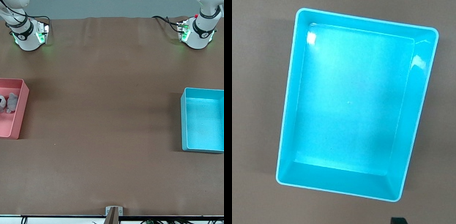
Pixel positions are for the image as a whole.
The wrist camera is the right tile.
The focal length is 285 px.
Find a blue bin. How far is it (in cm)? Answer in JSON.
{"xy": [289, 116], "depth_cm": 55.6}
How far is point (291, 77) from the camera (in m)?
0.50
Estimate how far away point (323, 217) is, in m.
0.67
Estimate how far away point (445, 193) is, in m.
0.65
